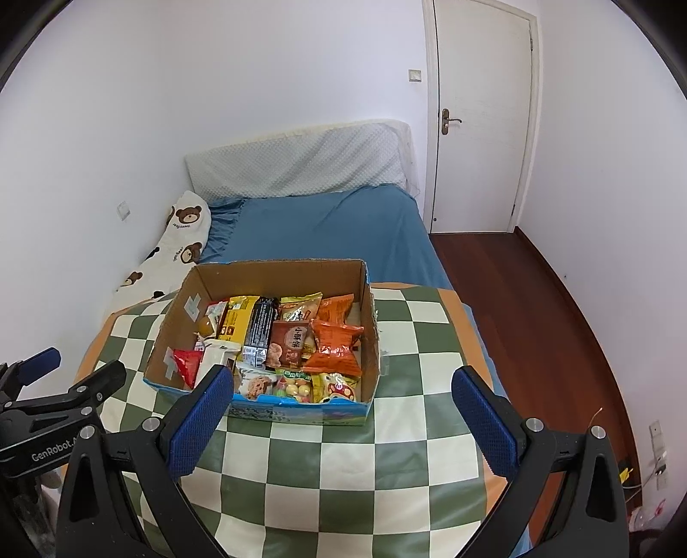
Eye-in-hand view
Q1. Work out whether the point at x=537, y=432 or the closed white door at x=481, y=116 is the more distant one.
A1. The closed white door at x=481, y=116 is deeper.

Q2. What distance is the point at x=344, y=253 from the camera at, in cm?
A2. Estimated at 121.2 cm.

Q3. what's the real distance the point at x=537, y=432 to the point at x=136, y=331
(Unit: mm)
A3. 683 mm or so.

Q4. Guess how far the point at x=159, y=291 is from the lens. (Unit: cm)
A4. 104.2 cm, roughly.

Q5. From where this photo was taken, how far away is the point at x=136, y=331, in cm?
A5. That's 47.4 cm.

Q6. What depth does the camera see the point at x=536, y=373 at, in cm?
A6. 109.7 cm or so.

